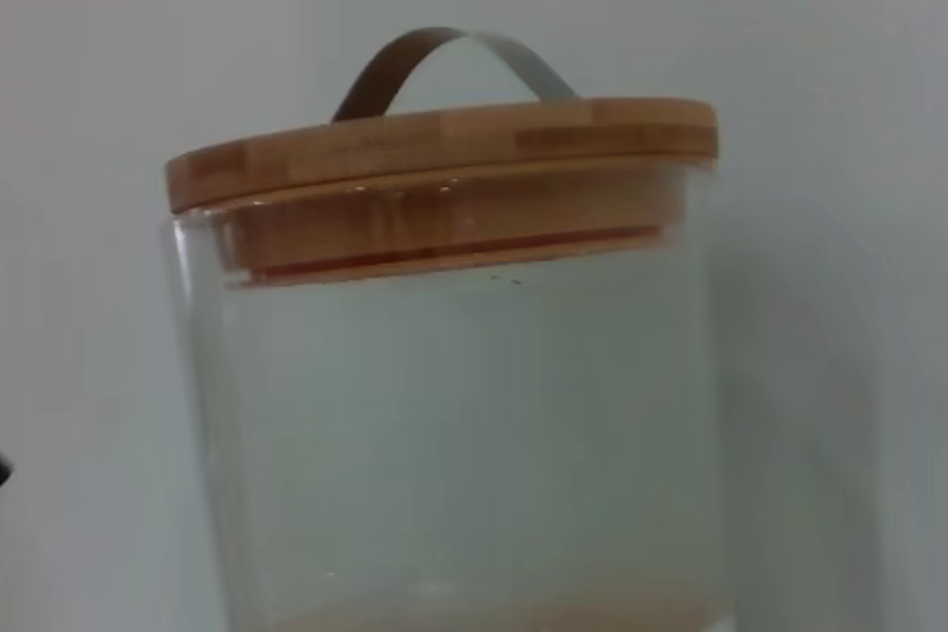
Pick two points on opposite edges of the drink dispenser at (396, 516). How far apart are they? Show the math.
True span: about 14.0 cm
Opposite edges: (215, 516), (719, 516)
Apparent span = 719 - 215 = 504 px
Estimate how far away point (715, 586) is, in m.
0.362
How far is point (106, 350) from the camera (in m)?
0.750
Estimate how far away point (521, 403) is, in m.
0.320
